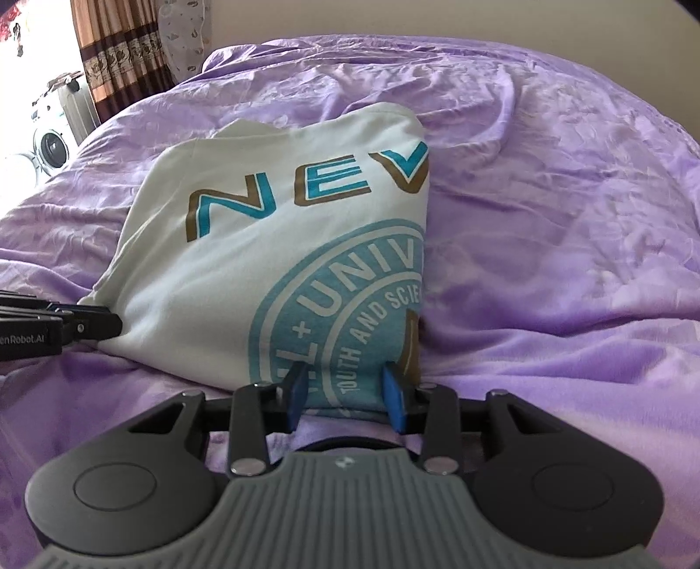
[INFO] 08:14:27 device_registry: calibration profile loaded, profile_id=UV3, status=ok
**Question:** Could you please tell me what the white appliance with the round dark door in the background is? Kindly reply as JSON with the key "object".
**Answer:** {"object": "washing machine"}

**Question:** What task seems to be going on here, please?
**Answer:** A robot appears to be folding a printed white garment on a bed.

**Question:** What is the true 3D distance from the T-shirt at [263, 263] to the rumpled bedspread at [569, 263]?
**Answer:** 0.198 metres.

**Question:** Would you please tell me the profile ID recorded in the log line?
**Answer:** The profile ID is UV3.

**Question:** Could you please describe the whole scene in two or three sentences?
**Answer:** A white piece of fabric with brown and blue lettering and a round blue emblem lies partly folded on a wrinkled purple cover. Black gripper parts reach in from the bottom and the left edge, with the one on the left touching the fabric. In the background there are a plain wall, a brown patterned curtain and a white front-loading appliance.

